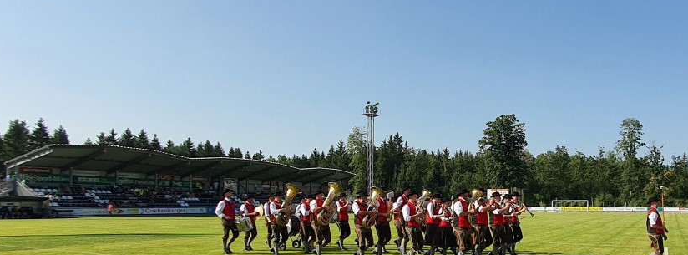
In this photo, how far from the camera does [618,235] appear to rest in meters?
26.4

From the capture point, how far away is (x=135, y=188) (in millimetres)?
63004

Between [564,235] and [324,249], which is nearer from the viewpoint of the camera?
[324,249]

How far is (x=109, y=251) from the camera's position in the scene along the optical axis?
700 inches

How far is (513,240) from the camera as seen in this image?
1677 centimetres

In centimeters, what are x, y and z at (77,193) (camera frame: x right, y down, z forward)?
(-2400, 593, 5646)

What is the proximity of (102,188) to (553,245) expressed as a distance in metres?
49.5

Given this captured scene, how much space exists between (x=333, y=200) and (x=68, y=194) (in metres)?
46.3

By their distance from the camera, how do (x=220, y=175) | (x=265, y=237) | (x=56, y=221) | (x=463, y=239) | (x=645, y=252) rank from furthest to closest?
1. (x=220, y=175)
2. (x=56, y=221)
3. (x=265, y=237)
4. (x=645, y=252)
5. (x=463, y=239)

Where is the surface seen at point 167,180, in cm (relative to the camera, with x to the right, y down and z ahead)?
(-1886, 562, 6703)

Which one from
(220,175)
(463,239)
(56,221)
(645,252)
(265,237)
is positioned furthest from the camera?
(220,175)

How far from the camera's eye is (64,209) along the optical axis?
5063 cm

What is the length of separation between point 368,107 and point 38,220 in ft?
134

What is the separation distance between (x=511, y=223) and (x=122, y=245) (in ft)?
39.1

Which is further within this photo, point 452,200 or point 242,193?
point 242,193

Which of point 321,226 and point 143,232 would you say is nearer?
point 321,226

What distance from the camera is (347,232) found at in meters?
18.2

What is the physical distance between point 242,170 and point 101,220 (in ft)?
98.4

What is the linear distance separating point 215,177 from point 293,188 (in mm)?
57598

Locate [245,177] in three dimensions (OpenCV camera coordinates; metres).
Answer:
(-11.75, 6.00, 75.13)

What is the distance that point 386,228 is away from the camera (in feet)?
52.0

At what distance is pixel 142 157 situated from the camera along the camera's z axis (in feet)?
194

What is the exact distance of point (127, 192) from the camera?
61603 mm
